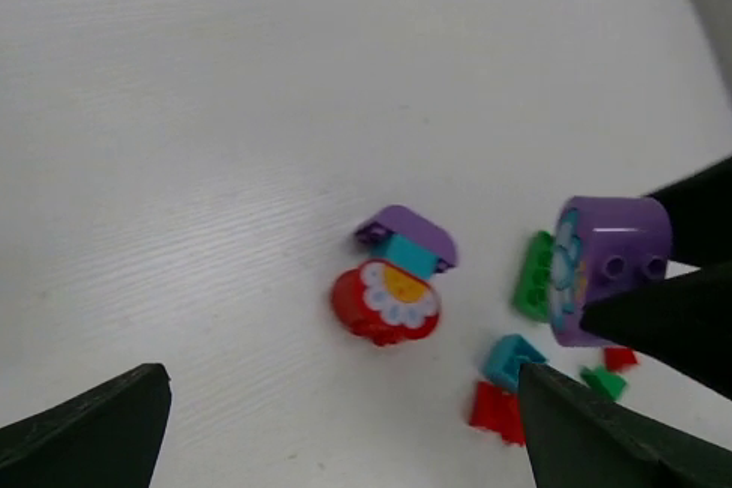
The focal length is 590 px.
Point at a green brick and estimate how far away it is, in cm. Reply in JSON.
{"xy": [529, 299], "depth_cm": 42.7}
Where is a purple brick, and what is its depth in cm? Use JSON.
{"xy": [614, 242], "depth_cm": 22.2}
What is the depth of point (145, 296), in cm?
32.2
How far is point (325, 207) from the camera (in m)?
0.377
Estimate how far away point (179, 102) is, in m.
0.346
